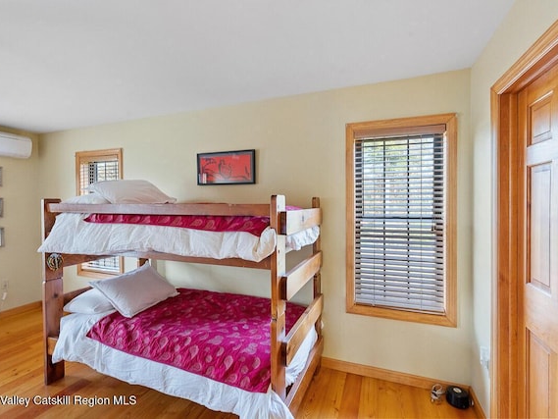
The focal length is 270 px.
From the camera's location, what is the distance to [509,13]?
4.46 ft

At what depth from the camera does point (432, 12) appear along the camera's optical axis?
4.46ft

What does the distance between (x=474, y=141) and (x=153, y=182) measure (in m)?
2.79

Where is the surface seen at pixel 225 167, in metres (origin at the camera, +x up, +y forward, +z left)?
(0.40, 2.56, 0.51)

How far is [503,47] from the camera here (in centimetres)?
144

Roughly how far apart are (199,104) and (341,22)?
1545mm

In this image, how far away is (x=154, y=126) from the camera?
285 centimetres

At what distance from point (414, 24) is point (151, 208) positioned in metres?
1.76

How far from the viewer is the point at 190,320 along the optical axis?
190 cm

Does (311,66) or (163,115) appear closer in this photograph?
(311,66)

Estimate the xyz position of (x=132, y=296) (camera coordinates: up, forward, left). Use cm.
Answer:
(-66, 202, 110)

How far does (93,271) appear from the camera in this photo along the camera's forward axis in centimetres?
321

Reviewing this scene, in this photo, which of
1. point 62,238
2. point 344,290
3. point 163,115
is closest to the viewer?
point 62,238

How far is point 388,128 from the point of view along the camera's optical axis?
2100 mm

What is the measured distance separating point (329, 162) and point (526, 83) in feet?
3.96

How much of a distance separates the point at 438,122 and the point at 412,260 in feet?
3.31

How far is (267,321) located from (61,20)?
2.09m

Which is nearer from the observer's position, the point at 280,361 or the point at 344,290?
the point at 280,361

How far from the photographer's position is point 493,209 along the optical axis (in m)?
1.52

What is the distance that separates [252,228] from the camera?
1451mm

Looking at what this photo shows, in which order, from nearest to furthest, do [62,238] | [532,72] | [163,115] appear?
[532,72] → [62,238] → [163,115]

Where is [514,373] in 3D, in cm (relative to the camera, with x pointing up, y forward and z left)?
(-84, 146, -120)

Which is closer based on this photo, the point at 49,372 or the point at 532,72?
the point at 532,72
